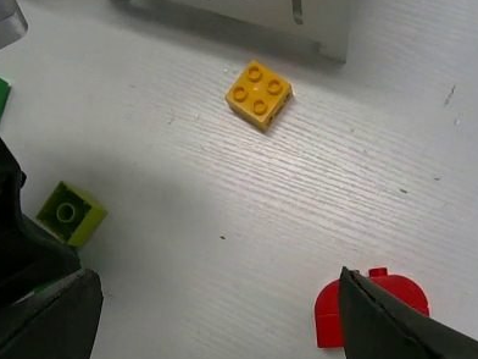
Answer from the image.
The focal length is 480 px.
To shift a digital zoom from framing the yellow lego seen at (259, 94) to framing the green lego seen at (70, 214), which horizontal direction must the view pan in the image, left or right?
a) left
b) right
Answer:
a
If a wipe transition reveals the image starting from the right edge, is the gripper revealed after or before the red arched lego seen at (327, 299)?
a) after
b) before
Answer:
a
Nudging the green lego seen at (70, 214) sideways with fingers on its left side in the camera's view: away from the gripper or toward the gripper?
a) toward the gripper
b) away from the gripper
Answer:
a
